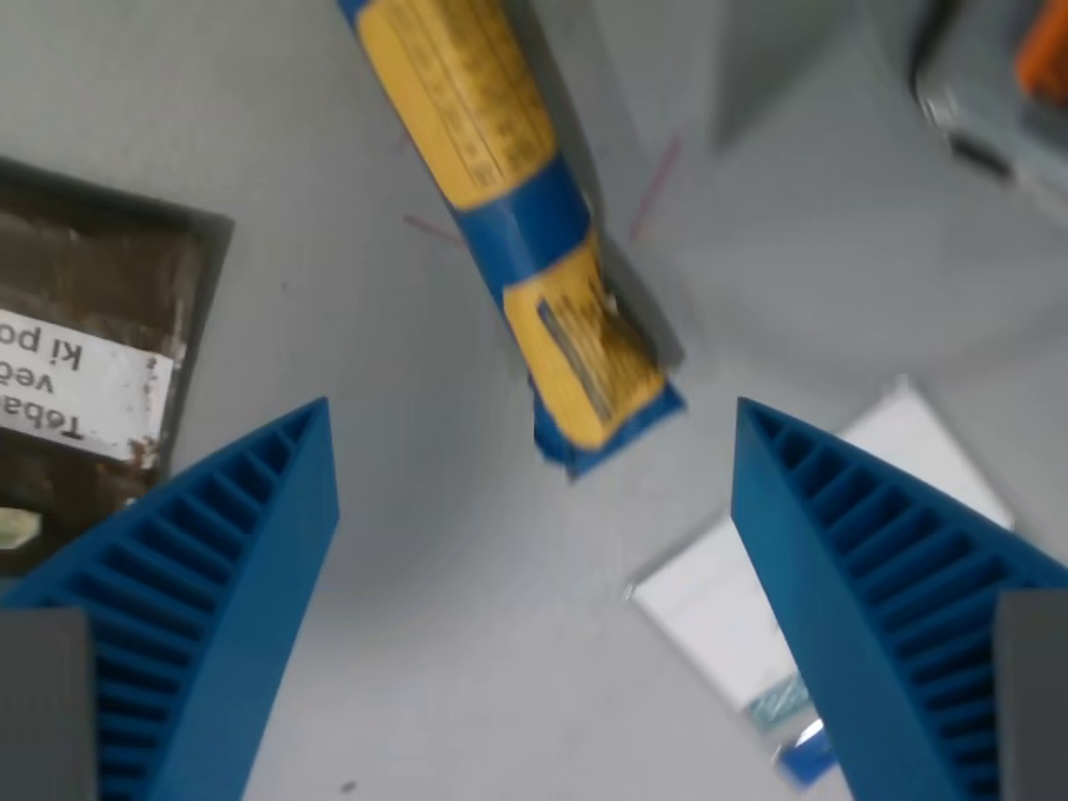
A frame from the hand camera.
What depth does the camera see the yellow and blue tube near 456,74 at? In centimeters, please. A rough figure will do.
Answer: Around 23 cm
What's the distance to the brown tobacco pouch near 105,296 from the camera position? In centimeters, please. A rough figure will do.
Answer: Around 27 cm
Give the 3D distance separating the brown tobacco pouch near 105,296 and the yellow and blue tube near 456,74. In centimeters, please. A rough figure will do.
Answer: Around 12 cm
